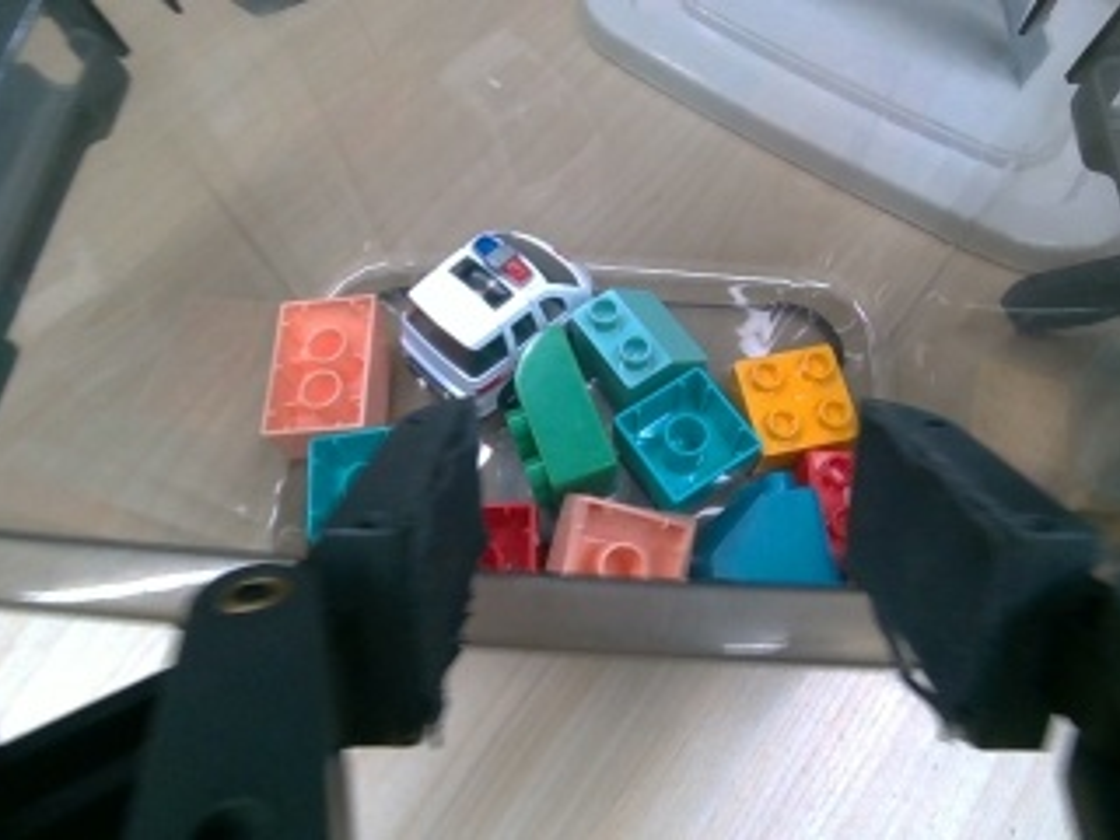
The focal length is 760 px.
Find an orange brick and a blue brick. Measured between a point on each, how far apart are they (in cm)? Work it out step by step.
Orange brick: pixel (330, 351), depth ≈ 24.0 cm
Blue brick: pixel (687, 442), depth ≈ 22.6 cm
Difference in the image plane ≈ 11.5 cm
Depth difference = 24.0 − 22.6 = 1.4 cm
Total distance = √(difference in the image plane² + depth difference²) = √(11.5² + 1.4²) = 11.6 cm
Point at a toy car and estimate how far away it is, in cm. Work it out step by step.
Pixel: (505, 288)
Edges: (427, 379), (544, 244)
Apparent size = √((544 − 427)² + (379 − 244)²) = 179 px
Actual size ≈ 5.6 cm
Distance from the camera = focal length × actual size / apparent size = 760 × 5.6 / 179 = 23.8 cm
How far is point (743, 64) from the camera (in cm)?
31.1
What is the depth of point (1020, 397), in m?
0.26
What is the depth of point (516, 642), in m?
0.10
